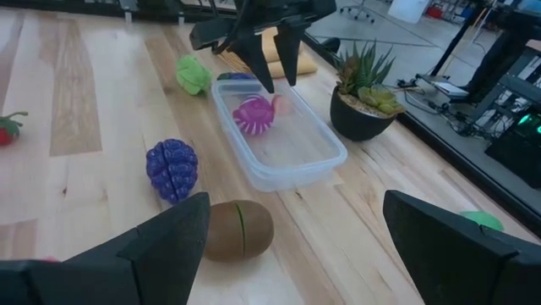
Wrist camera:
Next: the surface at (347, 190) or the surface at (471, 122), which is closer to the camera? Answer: surface at (347, 190)
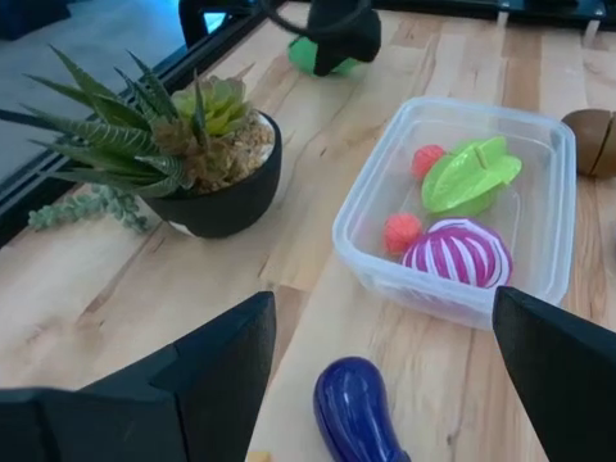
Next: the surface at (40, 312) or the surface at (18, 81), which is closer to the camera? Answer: surface at (40, 312)
